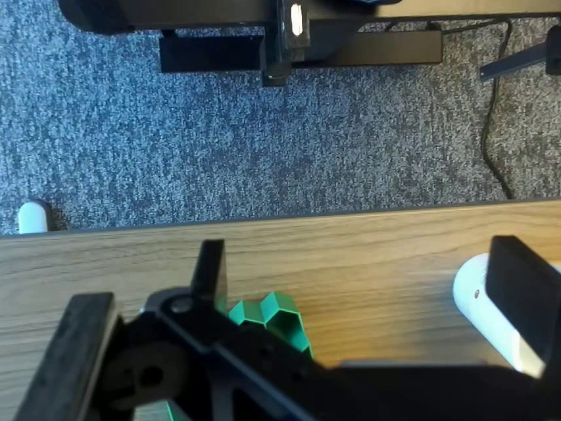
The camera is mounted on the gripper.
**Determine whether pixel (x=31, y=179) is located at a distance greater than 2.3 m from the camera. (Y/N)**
N

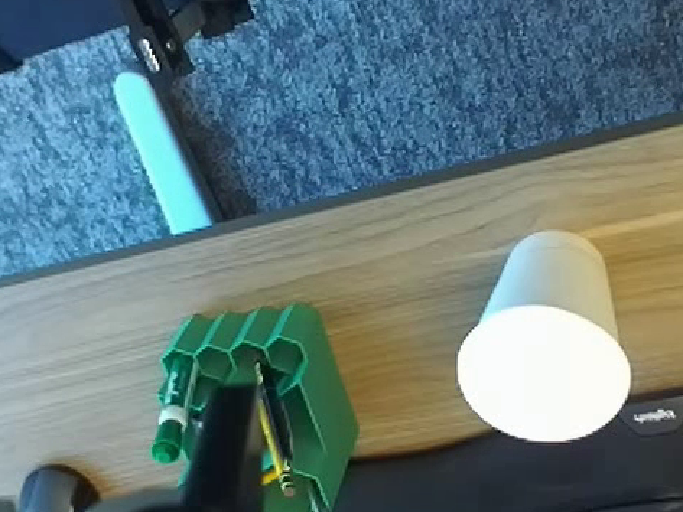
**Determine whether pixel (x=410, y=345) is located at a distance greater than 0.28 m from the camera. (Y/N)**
Y

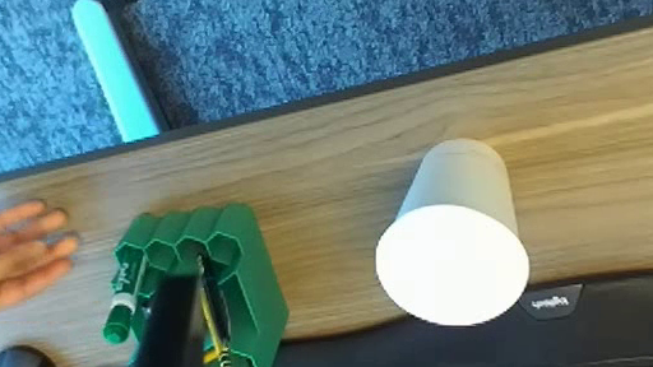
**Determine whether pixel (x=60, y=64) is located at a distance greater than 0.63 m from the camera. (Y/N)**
Y

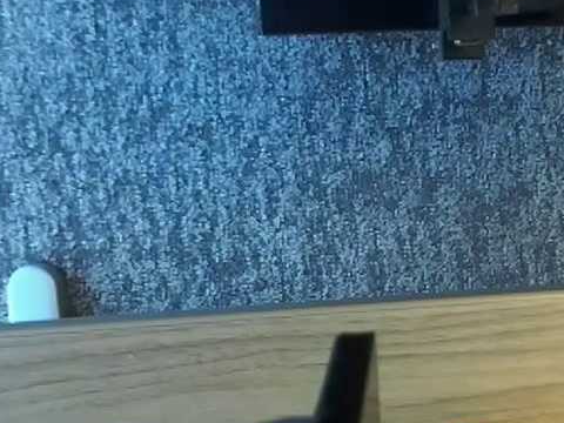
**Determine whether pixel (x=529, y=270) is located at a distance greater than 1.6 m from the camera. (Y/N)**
N

